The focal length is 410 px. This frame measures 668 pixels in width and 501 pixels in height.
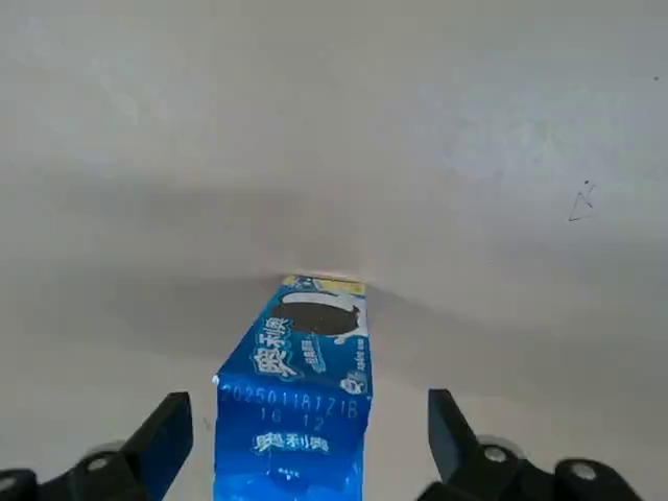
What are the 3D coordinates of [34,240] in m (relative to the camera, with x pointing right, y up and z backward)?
(-0.239, 0.009, -0.318)

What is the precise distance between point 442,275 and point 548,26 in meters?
0.189

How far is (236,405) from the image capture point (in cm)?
15.5

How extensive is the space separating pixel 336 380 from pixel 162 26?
0.273m

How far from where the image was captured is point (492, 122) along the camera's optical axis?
0.952ft

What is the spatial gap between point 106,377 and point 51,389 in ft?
0.170

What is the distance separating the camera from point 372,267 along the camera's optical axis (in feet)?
1.032

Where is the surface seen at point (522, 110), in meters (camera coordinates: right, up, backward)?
(0.134, 0.102, -0.288)

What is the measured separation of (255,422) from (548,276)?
0.838 ft

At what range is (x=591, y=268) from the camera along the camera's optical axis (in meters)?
0.310

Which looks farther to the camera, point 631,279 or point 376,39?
point 631,279

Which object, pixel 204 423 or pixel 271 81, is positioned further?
pixel 204 423

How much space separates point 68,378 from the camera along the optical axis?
34.2 centimetres

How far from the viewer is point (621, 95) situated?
0.284 metres

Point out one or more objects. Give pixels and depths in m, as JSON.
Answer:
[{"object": "blue packet", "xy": [296, 397], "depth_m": 0.153}]

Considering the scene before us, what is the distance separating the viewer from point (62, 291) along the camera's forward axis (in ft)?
1.071

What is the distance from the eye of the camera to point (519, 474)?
9.1 centimetres
